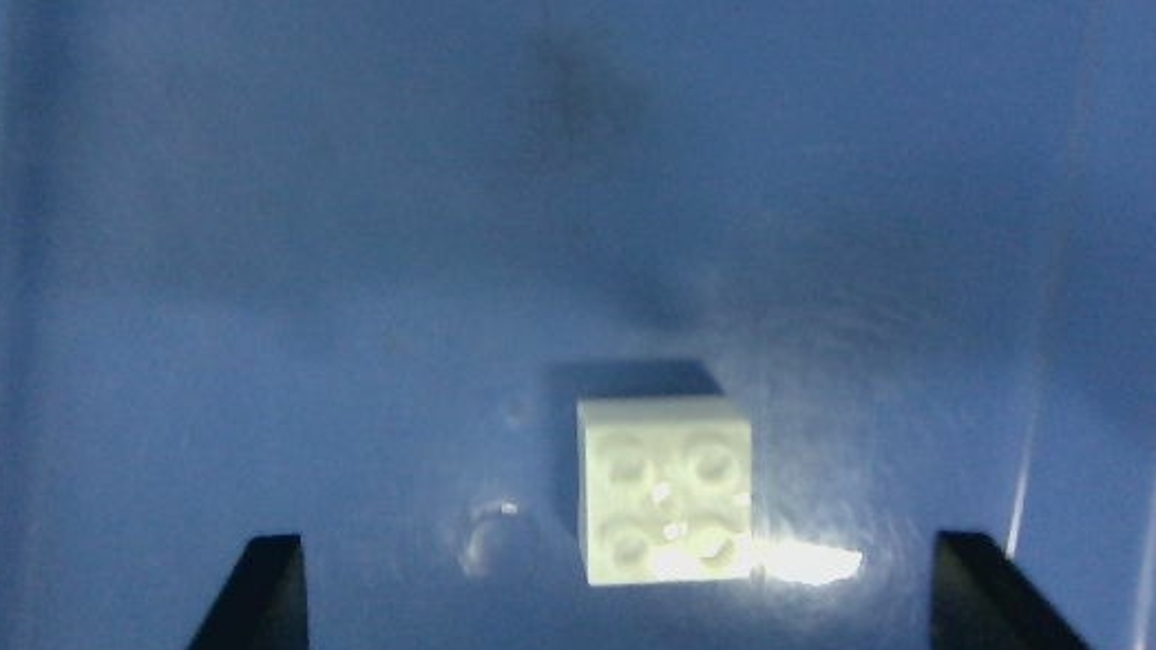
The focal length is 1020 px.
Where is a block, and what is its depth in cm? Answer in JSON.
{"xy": [666, 463], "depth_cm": 20.8}
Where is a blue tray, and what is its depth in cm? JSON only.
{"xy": [376, 54], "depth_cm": 21.9}
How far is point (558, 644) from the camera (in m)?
0.23
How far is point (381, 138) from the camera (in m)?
0.22
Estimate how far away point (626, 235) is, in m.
0.22
